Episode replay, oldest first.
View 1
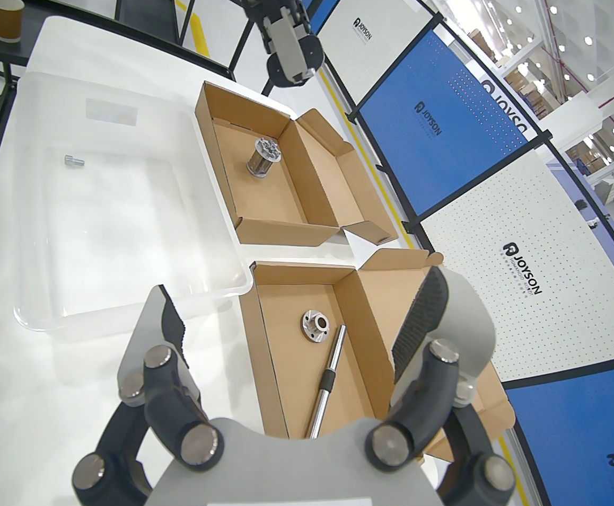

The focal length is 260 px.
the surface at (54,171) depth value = 31cm
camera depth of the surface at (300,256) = 51cm
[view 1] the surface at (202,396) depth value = 28cm
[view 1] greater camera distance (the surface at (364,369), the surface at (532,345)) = the surface at (532,345)
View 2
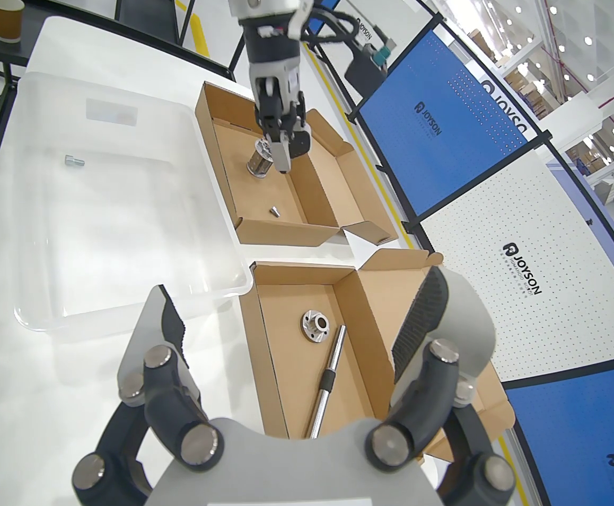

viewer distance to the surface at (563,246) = 152cm
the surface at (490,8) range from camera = 309cm
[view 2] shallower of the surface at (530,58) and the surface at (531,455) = the surface at (531,455)
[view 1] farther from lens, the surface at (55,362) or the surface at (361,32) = the surface at (361,32)
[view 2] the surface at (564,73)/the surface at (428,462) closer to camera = the surface at (428,462)
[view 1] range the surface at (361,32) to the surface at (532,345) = 300cm
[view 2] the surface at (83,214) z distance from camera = 31cm
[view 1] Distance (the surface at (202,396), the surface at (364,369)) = 25cm
